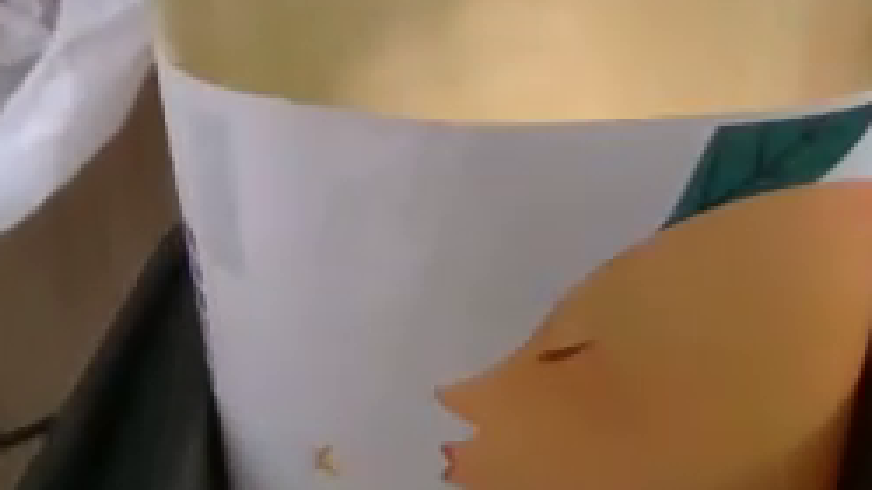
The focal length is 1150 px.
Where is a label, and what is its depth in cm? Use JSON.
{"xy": [544, 313], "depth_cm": 7.9}
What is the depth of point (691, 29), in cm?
7.2
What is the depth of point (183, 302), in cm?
10.5
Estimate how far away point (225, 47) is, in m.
0.079
